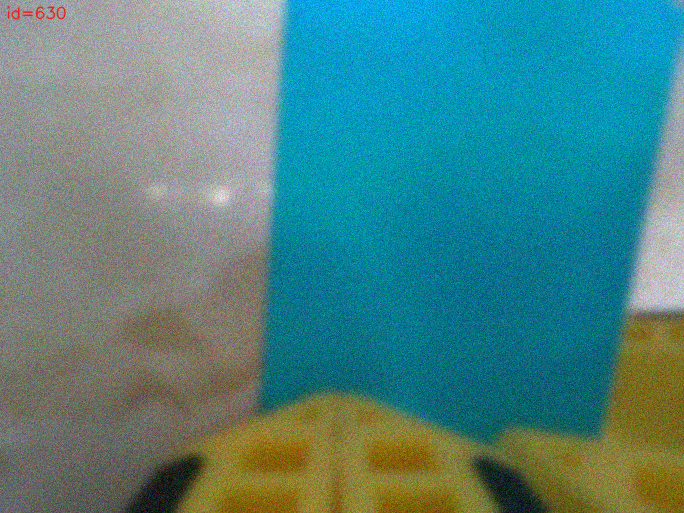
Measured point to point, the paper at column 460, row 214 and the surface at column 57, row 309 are 79 millimetres apart.
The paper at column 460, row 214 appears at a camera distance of 95 millimetres.
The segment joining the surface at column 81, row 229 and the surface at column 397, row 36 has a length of 67 millimetres.
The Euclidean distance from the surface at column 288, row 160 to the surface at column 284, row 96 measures 11 millimetres.
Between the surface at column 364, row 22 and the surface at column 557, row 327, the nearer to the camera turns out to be the surface at column 364, row 22.
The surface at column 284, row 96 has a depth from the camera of 75 millimetres.
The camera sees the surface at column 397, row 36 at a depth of 83 millimetres.
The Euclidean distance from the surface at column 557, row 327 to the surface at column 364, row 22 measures 82 millimetres.
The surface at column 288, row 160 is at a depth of 78 millimetres.
